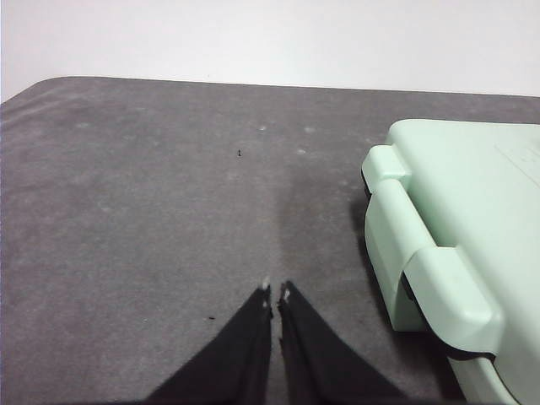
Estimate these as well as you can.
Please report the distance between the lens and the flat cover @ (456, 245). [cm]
20.6 centimeters
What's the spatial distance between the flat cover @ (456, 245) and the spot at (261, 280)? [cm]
13.9 centimeters
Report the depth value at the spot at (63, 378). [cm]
21.8 centimeters
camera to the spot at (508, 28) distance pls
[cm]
64.6 centimeters
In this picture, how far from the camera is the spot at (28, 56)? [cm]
65.0 centimeters
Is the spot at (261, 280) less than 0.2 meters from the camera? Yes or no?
no
